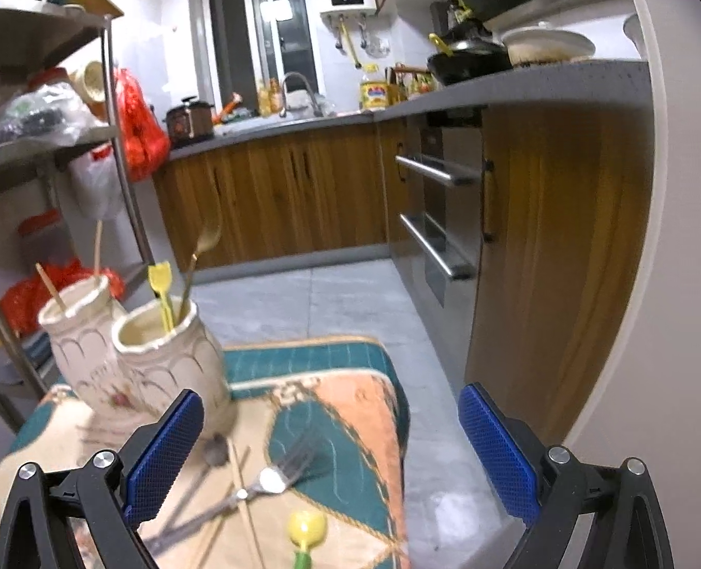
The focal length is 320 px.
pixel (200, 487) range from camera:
18.6 cm
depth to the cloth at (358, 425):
23.5 cm
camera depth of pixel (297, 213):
158.7 cm
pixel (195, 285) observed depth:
171.2 cm
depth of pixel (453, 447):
71.8 cm
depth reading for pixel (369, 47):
162.4 cm
